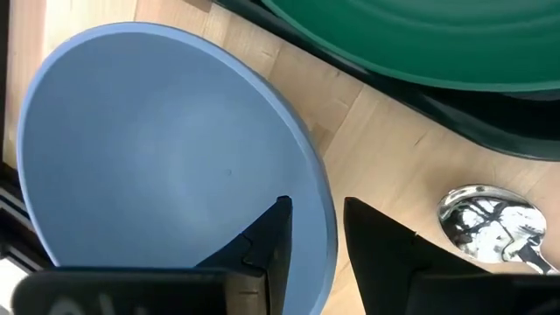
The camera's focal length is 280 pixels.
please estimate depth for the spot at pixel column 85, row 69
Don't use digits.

Twelve centimetres

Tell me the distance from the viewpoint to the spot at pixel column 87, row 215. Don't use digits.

Sixteen centimetres

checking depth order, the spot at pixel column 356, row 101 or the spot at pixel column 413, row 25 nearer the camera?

The spot at pixel column 413, row 25

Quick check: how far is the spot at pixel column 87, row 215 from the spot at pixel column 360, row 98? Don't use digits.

Sixteen centimetres

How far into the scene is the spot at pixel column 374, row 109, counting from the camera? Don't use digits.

Fifteen centimetres

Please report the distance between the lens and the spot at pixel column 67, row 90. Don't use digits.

Thirteen centimetres

